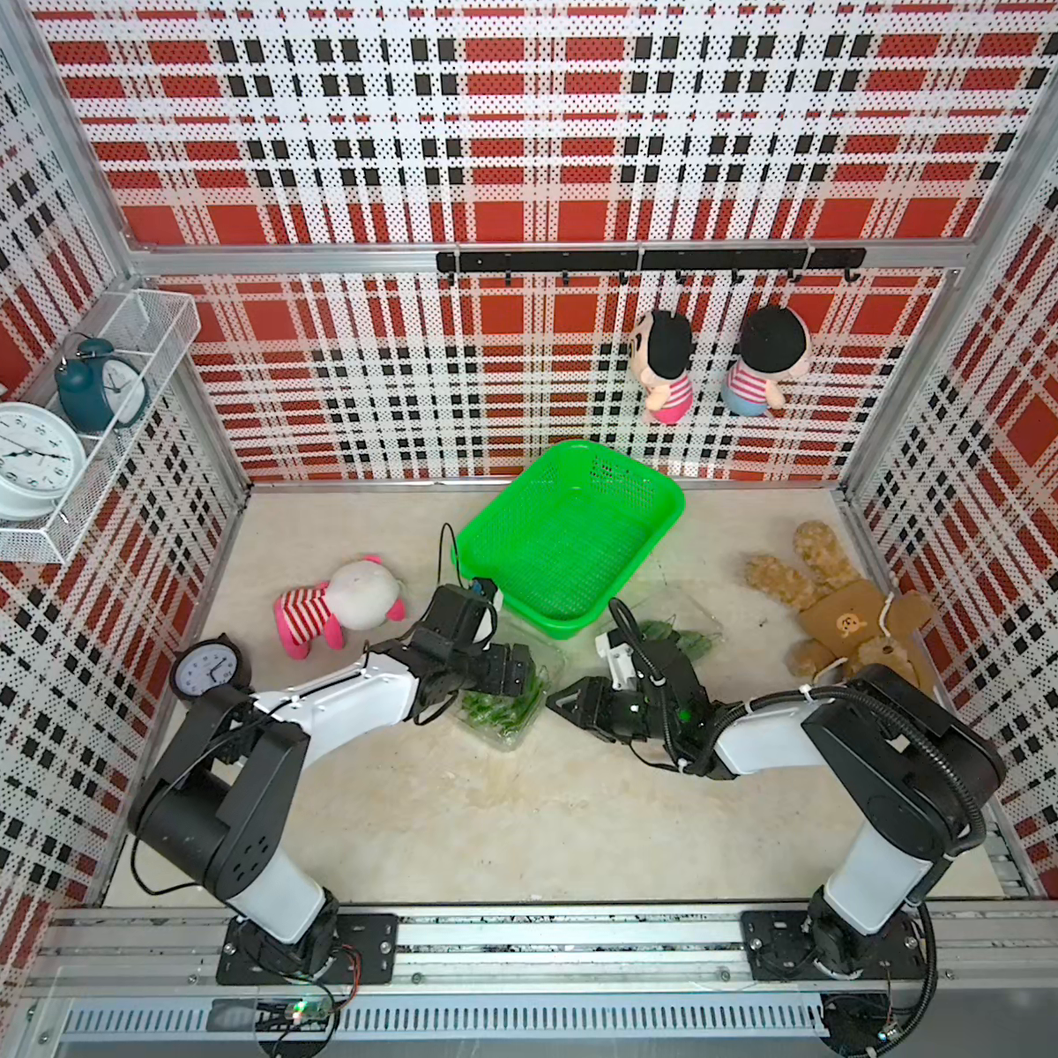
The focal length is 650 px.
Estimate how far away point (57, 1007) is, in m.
0.725
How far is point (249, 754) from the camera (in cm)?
50.3
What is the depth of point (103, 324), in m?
0.836
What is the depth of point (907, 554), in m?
1.115
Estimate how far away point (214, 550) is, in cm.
120.8
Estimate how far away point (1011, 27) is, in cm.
73.2
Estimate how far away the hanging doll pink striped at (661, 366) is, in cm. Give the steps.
Edges: (658, 309), (664, 424)
Actual span: about 17.1 cm
Apparent span = sqrt((664 - 658)^2 + (424 - 309)^2) = 115 px
Depth = focal length * actual span / apparent span = 650 * 17.1 / 115 = 96.7 cm
